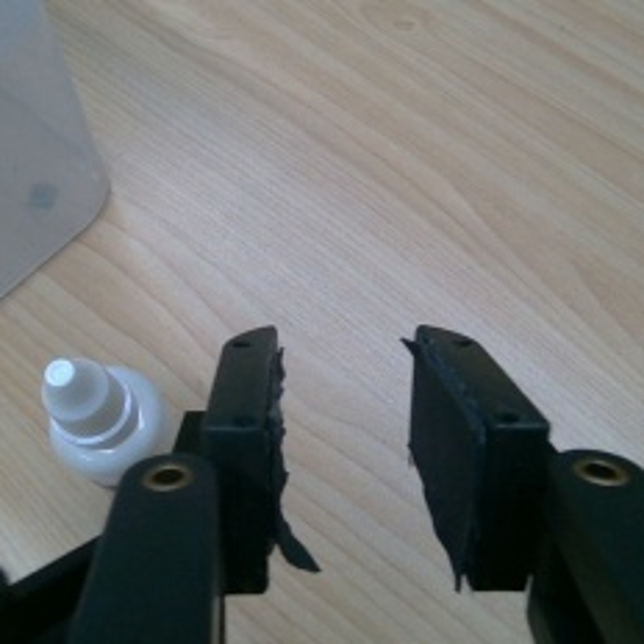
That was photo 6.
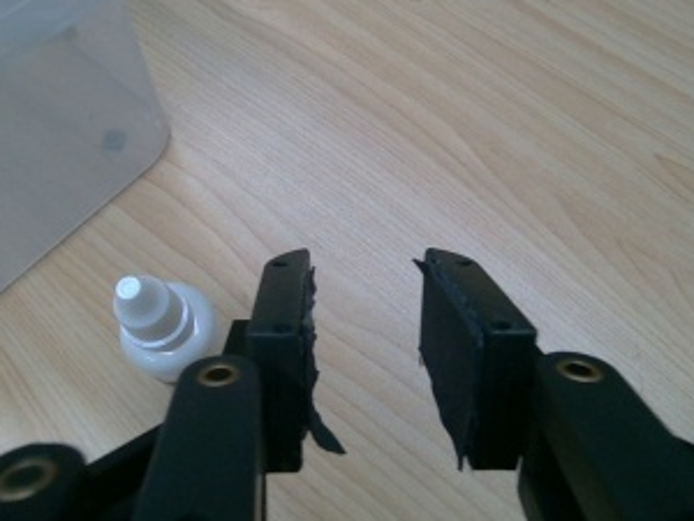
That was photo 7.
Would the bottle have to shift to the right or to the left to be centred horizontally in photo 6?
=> Right.
